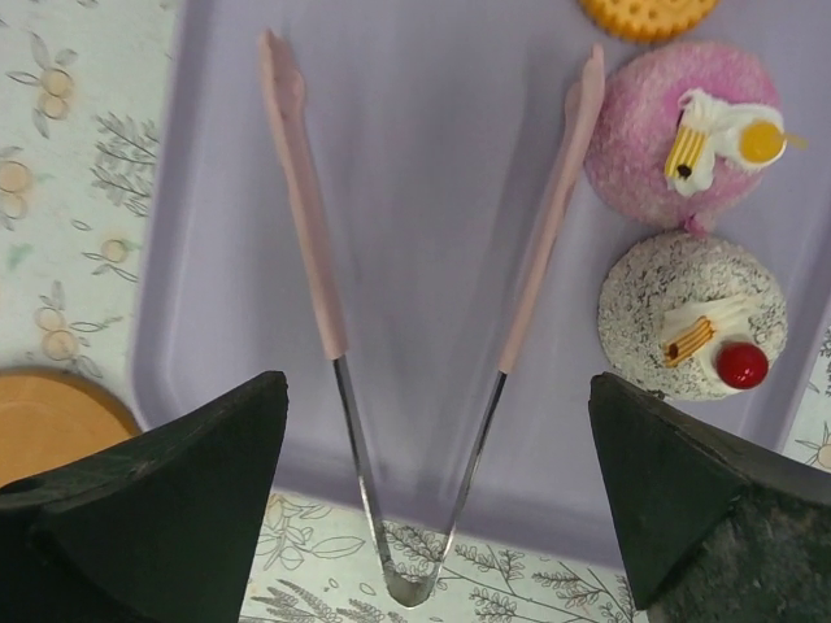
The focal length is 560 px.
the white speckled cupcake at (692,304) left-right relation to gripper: right
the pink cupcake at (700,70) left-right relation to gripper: right
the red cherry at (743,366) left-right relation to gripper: right
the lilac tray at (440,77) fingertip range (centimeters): 10
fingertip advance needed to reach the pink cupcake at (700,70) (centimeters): 7
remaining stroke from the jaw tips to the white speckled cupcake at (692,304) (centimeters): 2
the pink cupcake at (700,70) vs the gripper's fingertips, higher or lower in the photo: higher
